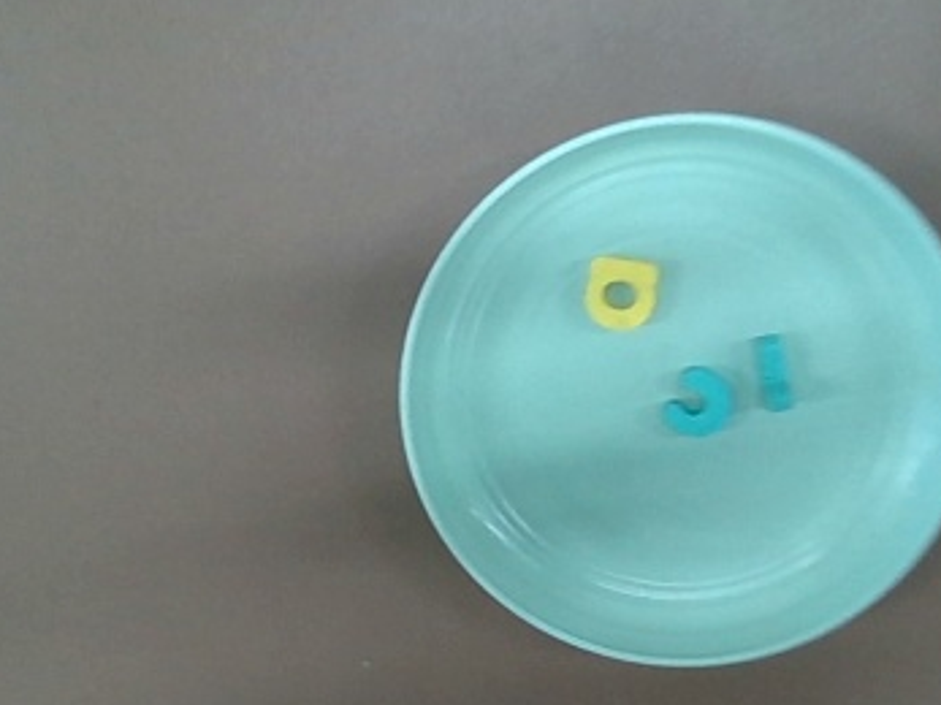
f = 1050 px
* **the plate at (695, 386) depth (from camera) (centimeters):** 37
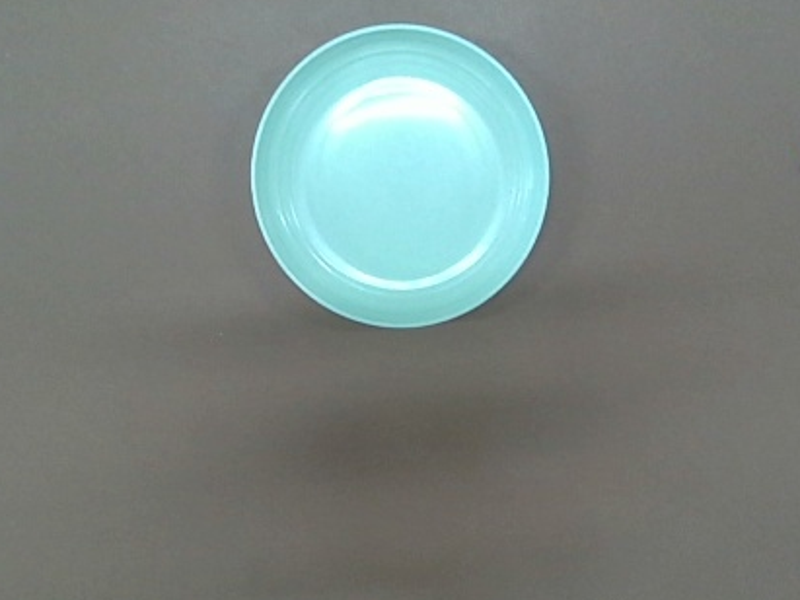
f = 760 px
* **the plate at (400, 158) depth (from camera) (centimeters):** 51
